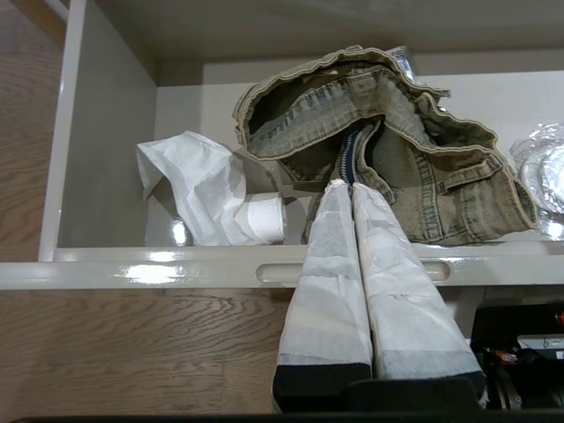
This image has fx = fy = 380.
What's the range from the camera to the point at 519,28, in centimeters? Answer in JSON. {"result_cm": 43.1}
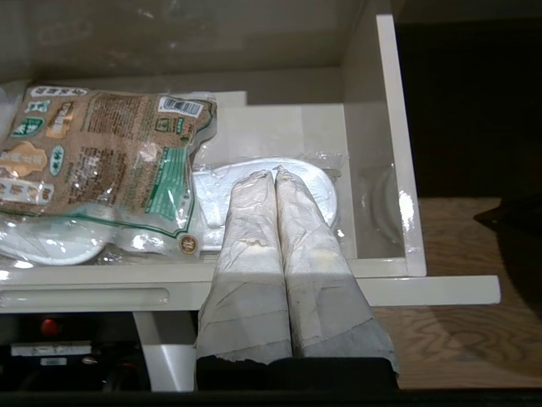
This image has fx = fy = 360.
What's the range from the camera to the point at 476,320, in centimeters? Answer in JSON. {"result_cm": 81.0}
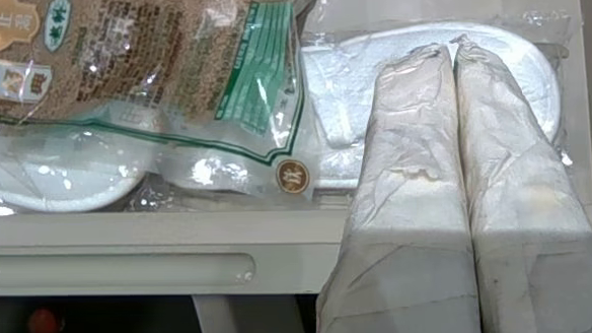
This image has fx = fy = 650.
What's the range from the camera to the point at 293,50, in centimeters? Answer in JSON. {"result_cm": 41.4}
